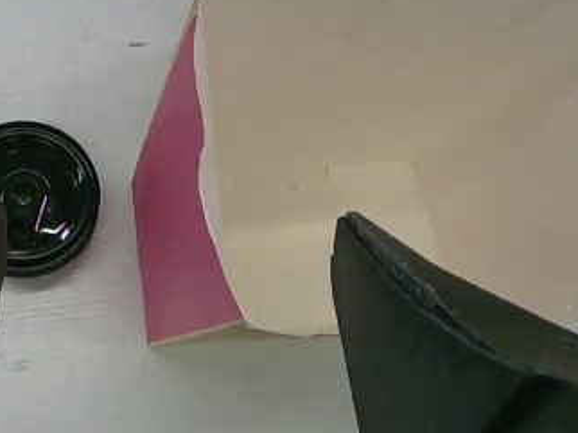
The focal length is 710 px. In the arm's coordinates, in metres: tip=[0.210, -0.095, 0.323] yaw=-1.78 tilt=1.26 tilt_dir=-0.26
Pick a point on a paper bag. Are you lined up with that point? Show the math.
Paper bag: at (550, 133)
Going straight down, the gripper lands at: (102, 347)
Offset right in the picture ~ 0.221 m
Offset up in the picture ~ 0.102 m
Picture right, in the arm's axes = (cos(yaw), sin(yaw)) = (cos(-1.78), sin(-1.78)) = (-0.208, -0.978)
Picture up, in the arm's axes = (-sin(yaw), cos(yaw)) = (0.978, -0.208)
Move = offset right * picture right + offset up * picture up = 0.221 * (-0.208, -0.978) + 0.102 * (0.978, -0.208) = (0.054, -0.237) m
New position = tip + move = (0.210, -0.095) + (0.054, -0.237) = (0.264, -0.332) m
Length of the move = sqrt(0.054**2 + (-0.237)**2) = 0.243 m
Lined up (within 0.02 m)? 0.243 >= 0.02, so no
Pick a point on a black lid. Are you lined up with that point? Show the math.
Black lid: at (24, 164)
Going straight down, the gripper lands at: (102, 347)
Offset right in the picture ~ -0.056 m
Offset up in the picture ~ 0.103 m
Picture right, in the arm's axes = (cos(yaw), sin(yaw)) = (cos(-1.78), sin(-1.78)) = (-0.208, -0.978)
Picture up, in the arm's axes = (-sin(yaw), cos(yaw)) = (0.978, -0.208)
Move = offset right * picture right + offset up * picture up = -0.056 * (-0.208, -0.978) + 0.103 * (0.978, -0.208) = (0.112, 0.033) m
New position = tip + move = (0.210, -0.095) + (0.112, 0.033) = (0.322, -0.062) m
Length of the move = sqrt(0.112**2 + 0.033**2) = 0.117 m
Lined up (within 0.02 m)? 0.117 >= 0.02, so no
